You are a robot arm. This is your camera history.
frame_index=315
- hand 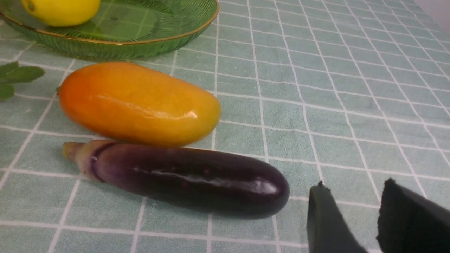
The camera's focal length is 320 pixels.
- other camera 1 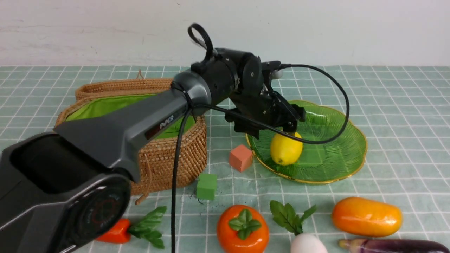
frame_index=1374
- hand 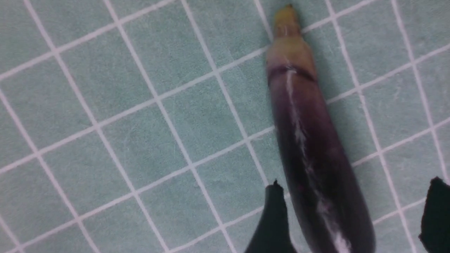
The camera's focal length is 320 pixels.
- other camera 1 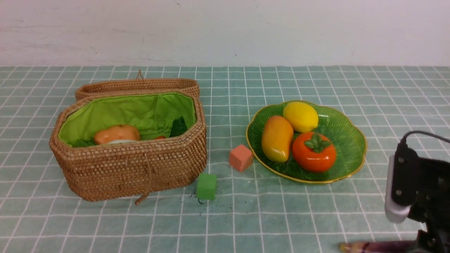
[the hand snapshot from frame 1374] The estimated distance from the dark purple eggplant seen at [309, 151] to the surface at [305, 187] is 20 mm.
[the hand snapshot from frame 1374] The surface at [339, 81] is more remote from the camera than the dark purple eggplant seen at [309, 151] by 37 mm.
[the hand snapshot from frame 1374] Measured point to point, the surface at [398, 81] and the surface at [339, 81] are 40 mm apart.
